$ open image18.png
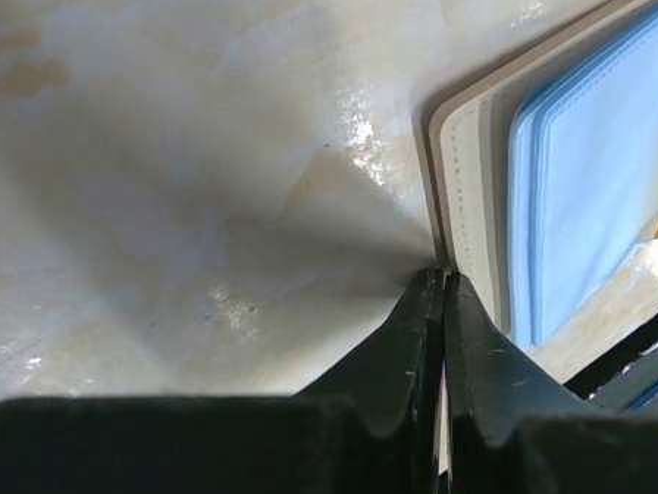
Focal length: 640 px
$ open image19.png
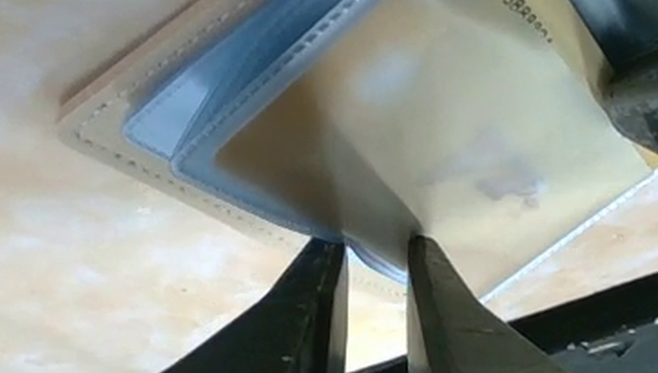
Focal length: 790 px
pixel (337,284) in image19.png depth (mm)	122
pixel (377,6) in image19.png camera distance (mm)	106
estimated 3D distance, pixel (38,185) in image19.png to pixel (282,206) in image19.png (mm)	46
